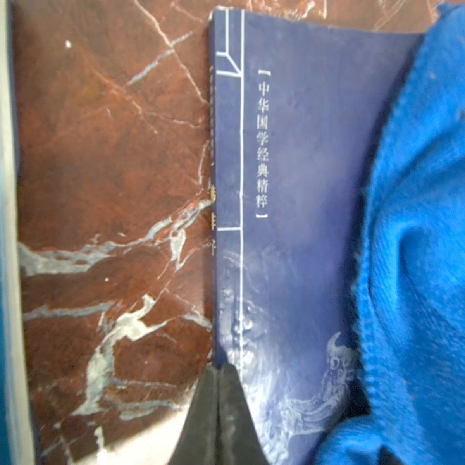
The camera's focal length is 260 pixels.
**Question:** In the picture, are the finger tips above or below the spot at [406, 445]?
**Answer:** above

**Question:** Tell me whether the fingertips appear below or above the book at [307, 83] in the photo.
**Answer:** below

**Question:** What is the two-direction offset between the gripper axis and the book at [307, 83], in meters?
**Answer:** 0.034 meters right, 0.090 meters up

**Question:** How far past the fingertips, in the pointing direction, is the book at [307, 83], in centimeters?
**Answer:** 5.2 centimeters

